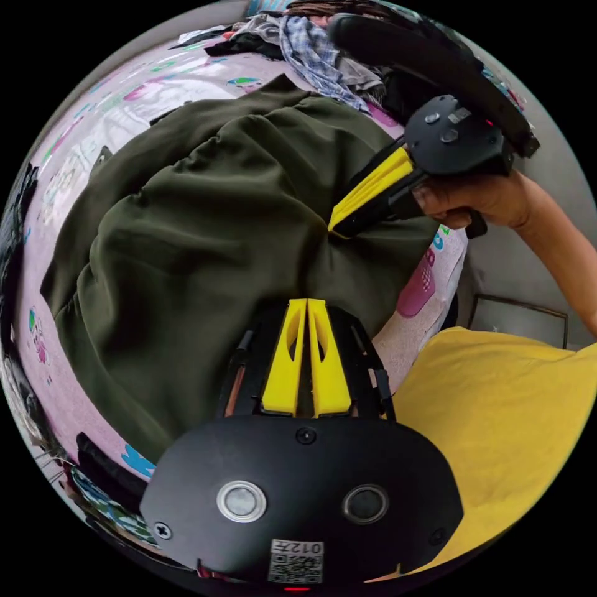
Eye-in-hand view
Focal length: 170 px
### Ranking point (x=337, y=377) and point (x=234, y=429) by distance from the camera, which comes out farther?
Of point (x=337, y=377) and point (x=234, y=429), the more remote from the camera is point (x=337, y=377).

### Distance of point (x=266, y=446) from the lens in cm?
The distance between the lens and point (x=266, y=446) is 4.3 cm.

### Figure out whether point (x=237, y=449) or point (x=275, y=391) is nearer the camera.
Of point (x=275, y=391) and point (x=237, y=449), the one in front from the camera's view is point (x=237, y=449).

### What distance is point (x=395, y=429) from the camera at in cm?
The picture puts point (x=395, y=429) at a depth of 4.5 cm.

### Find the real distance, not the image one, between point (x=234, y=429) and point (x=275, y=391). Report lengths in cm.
The distance of point (x=234, y=429) from point (x=275, y=391) is about 2.4 cm.

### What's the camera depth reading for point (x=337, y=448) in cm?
The distance between the lens and point (x=337, y=448) is 4.2 cm.

